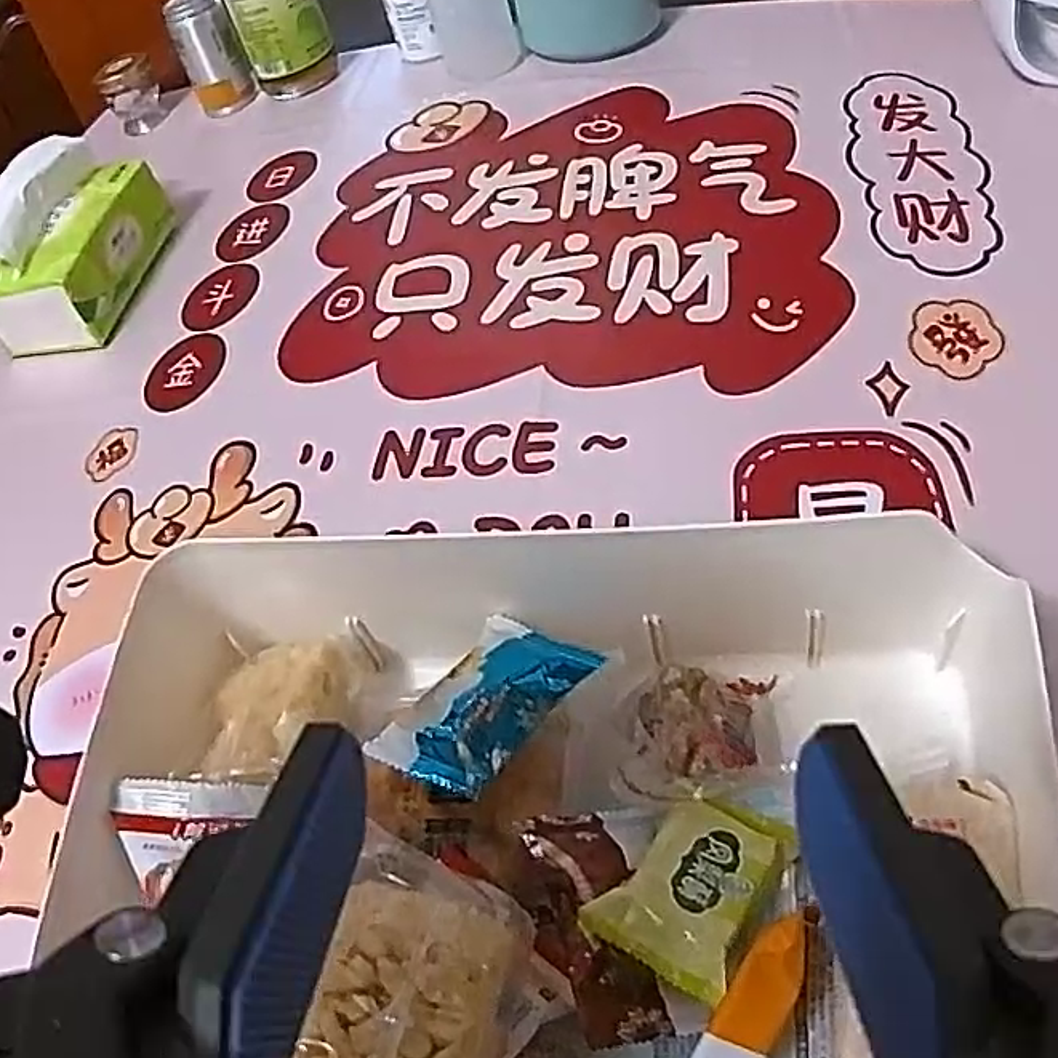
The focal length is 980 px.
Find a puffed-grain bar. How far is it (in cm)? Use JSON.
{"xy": [402, 1021], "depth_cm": 24.0}
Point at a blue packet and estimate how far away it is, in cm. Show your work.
Pixel: (490, 693)
Endpoints: (455, 670), (529, 738)
Apparent size = √((529 − 455)² + (738 − 670)²) = 100 px
Actual size ≈ 3.4 cm
Distance = focal length × actual size ÷ apparent size = 980 × 3.4 ÷ 100 = 33.3 cm
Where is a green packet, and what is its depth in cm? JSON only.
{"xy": [690, 885], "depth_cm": 27.1}
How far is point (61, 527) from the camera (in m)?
0.50
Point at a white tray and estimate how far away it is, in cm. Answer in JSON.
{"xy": [546, 549], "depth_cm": 33.6}
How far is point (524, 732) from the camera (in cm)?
32.5
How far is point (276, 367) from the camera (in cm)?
54.3
